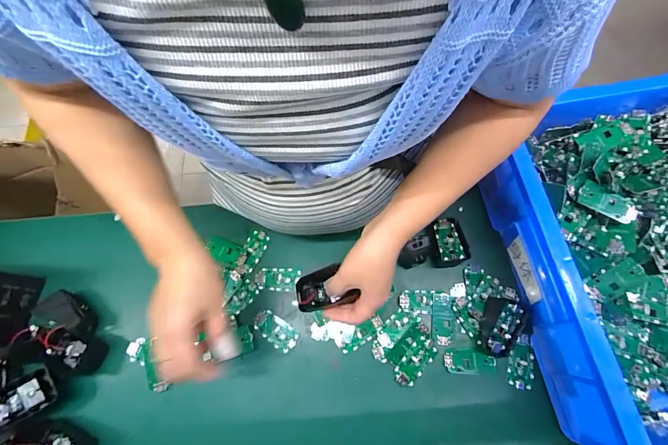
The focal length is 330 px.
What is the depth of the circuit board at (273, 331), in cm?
44.4
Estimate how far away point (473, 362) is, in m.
0.418
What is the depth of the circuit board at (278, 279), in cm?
46.8
